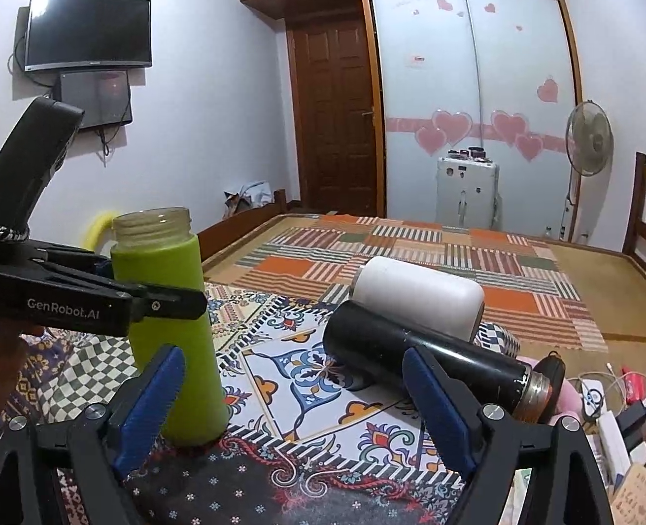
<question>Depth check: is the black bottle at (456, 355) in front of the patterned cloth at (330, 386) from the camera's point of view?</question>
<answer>Yes.</answer>
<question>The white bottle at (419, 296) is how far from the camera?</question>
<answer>About 28.1 centimeters.</answer>
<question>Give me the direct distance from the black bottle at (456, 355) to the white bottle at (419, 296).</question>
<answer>About 7.8 centimeters.</answer>
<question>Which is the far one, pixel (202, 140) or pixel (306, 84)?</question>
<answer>Pixel (306, 84).</answer>
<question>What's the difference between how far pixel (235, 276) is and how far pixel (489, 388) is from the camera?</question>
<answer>About 73.6 centimeters.</answer>
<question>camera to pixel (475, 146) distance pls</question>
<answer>About 178.9 centimeters.</answer>
